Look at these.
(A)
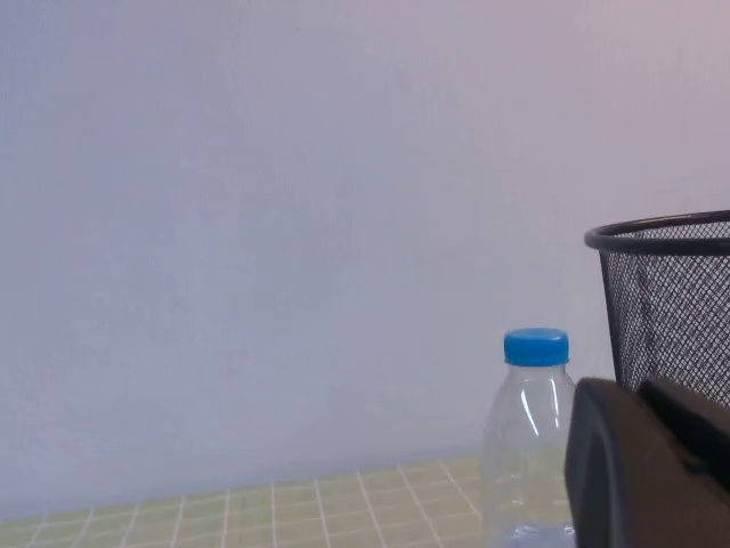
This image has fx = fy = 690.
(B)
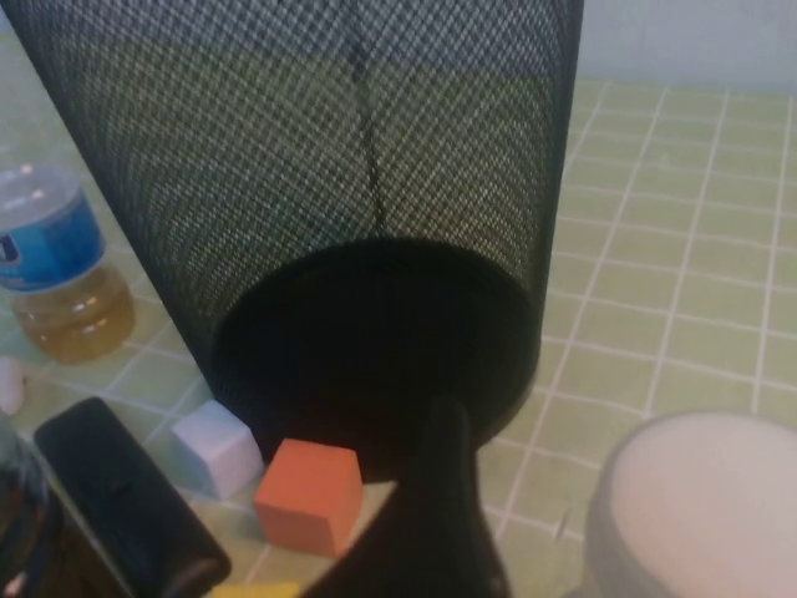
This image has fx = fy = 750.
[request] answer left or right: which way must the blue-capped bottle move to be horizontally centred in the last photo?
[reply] right
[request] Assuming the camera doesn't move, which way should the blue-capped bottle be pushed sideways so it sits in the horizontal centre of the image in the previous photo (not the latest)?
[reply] left
